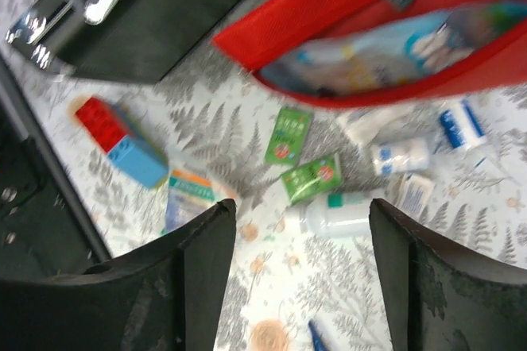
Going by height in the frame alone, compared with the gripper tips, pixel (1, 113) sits higher.
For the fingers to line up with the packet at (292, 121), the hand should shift 1.2 centimetres left.
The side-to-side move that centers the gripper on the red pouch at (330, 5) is 1.4 centimetres right.
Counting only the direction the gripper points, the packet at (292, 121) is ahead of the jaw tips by 19.1 centimetres.
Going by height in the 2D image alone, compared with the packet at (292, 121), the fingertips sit lower.
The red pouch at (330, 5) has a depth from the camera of 17.6 centimetres.
